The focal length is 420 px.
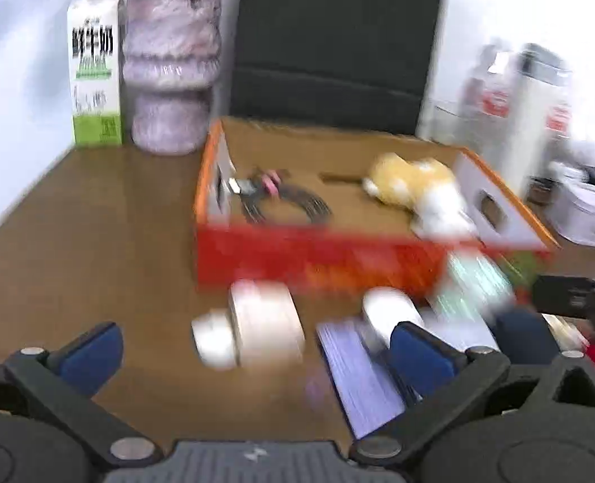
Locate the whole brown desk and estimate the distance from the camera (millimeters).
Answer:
(81, 251), 358 millimeters

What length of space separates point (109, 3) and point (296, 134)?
0.301 meters

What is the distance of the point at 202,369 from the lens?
0.280m

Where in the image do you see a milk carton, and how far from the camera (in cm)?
(95, 65), 47.4 cm

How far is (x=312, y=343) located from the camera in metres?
0.313

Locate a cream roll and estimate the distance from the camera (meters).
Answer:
(261,329), 0.275 meters

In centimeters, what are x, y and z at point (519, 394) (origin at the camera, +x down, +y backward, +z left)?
(3.6, -8.3, -5.2)

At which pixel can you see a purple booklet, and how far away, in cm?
[360,372], 28.7 cm

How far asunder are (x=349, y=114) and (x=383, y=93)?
0.168 ft

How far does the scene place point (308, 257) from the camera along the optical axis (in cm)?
31.9

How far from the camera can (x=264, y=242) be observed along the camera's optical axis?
12.02 inches

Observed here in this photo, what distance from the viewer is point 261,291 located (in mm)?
310

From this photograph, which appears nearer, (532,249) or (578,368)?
(578,368)

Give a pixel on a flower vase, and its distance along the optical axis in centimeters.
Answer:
[171, 65], 46.1 centimeters

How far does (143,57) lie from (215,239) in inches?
11.72

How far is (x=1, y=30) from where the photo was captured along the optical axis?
1.667ft

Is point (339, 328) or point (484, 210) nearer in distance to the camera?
point (339, 328)

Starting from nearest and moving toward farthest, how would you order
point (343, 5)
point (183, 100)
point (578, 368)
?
point (578, 368) < point (343, 5) < point (183, 100)

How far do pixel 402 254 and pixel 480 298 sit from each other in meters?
0.072

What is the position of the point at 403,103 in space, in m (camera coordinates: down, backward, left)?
(-0.174, -0.506, -0.138)

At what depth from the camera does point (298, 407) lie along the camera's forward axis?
265 mm

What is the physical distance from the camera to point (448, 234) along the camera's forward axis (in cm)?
41.9
